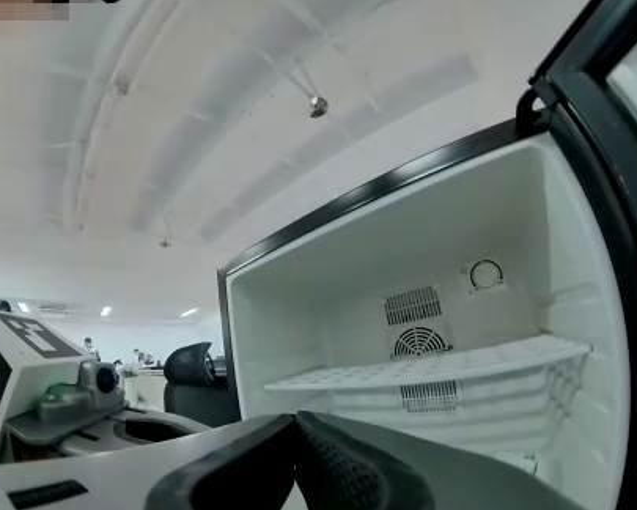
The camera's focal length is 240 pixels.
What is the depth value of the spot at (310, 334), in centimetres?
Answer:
40.6 centimetres
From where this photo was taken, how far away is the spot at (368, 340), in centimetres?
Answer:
39.1 centimetres
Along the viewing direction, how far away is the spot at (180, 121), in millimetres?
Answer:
2299 millimetres
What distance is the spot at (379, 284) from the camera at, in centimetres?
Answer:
40.7 centimetres
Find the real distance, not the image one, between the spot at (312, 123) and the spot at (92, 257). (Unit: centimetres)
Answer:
423.2 centimetres
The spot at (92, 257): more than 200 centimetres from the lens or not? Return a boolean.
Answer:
True
